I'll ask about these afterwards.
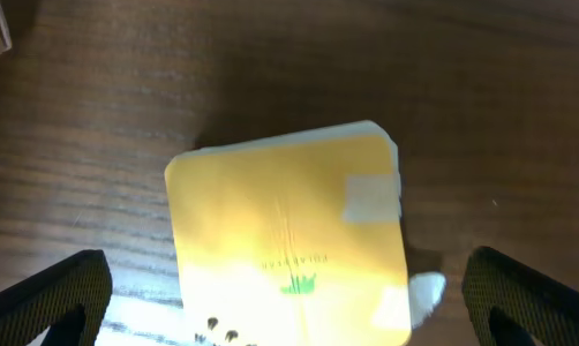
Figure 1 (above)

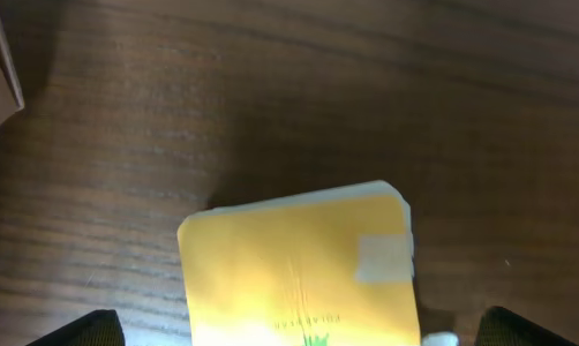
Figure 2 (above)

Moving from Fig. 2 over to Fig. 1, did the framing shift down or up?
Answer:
down
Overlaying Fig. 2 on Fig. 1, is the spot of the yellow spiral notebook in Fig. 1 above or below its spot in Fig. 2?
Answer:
above
